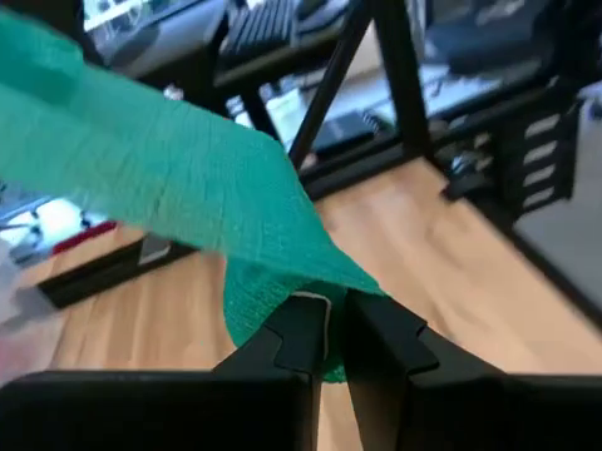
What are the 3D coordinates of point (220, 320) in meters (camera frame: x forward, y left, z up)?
(0.503, 0.102, -0.119)

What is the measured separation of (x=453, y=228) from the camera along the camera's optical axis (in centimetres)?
48.1

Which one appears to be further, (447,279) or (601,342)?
(447,279)

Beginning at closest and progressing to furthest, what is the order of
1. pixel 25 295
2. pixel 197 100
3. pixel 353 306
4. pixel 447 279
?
pixel 353 306, pixel 447 279, pixel 25 295, pixel 197 100

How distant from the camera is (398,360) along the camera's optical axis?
0.063 metres

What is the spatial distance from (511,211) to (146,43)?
939 millimetres

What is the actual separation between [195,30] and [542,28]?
2.423 ft

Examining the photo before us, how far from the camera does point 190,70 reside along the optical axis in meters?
0.874

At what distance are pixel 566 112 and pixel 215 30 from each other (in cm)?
72.9

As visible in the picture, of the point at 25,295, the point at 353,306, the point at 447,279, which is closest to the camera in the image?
the point at 353,306

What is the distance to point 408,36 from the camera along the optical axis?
505mm

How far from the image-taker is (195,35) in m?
0.921

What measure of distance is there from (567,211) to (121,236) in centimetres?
147.8

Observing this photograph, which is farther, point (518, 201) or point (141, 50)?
point (141, 50)

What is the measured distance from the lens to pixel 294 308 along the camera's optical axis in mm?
85

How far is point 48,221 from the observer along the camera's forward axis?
3.509m

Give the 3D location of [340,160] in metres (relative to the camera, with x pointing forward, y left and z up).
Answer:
(0.644, -0.062, 0.102)

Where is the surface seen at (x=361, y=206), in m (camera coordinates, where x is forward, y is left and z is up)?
(0.576, -0.085, 0.027)

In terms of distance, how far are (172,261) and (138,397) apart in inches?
25.02

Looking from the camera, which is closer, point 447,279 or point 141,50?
point 447,279

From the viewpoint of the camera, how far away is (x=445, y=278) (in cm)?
43.0

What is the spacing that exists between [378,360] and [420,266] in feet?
1.322

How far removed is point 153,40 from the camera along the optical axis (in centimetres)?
103.4
